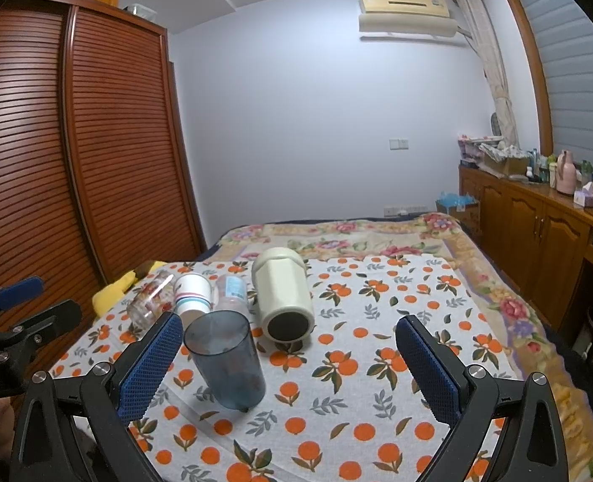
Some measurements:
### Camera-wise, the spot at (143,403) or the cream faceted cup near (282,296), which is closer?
Should be the spot at (143,403).

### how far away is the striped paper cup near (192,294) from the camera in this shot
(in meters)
The depth is 0.372 m.

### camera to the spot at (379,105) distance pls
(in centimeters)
Roughly 193.1 cm from the viewpoint.

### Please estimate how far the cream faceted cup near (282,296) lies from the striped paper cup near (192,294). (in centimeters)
The distance is about 15.2 cm.

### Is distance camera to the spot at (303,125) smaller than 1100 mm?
no

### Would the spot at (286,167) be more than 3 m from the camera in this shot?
no

